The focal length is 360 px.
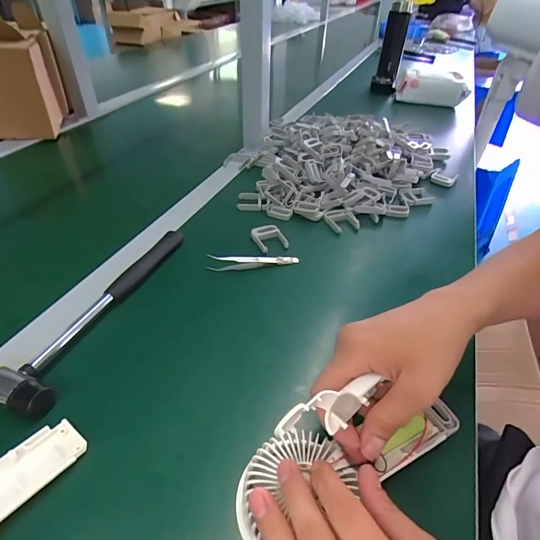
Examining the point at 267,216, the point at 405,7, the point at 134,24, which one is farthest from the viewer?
the point at 134,24

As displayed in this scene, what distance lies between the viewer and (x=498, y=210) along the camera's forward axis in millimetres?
1717

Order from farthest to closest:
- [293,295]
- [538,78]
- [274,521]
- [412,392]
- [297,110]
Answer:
[297,110], [538,78], [293,295], [412,392], [274,521]

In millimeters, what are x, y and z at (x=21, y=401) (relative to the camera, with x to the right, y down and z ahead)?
(-201, 107, 293)

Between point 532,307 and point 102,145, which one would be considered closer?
point 532,307

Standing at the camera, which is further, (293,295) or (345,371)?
(293,295)

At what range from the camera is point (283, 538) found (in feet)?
0.658

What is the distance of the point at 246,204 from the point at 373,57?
4.732ft

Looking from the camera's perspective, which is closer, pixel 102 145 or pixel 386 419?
pixel 386 419

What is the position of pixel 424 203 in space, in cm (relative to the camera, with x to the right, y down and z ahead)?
(25.3, -10.9, 60.0)

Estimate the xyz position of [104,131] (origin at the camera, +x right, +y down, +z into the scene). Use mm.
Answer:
(-392, -328, 870)

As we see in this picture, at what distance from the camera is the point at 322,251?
0.497 meters

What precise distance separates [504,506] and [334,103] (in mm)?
966

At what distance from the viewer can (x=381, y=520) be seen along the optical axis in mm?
220

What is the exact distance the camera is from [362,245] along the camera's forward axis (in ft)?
1.711

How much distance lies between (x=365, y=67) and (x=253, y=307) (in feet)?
4.735

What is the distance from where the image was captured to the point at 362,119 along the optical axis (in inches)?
31.87

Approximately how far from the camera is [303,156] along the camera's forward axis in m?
0.639

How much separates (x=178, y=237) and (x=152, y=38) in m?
1.716

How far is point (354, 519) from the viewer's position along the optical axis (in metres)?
0.192

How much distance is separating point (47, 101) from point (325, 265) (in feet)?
2.257

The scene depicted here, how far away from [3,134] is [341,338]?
0.831 meters

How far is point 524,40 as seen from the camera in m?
0.865
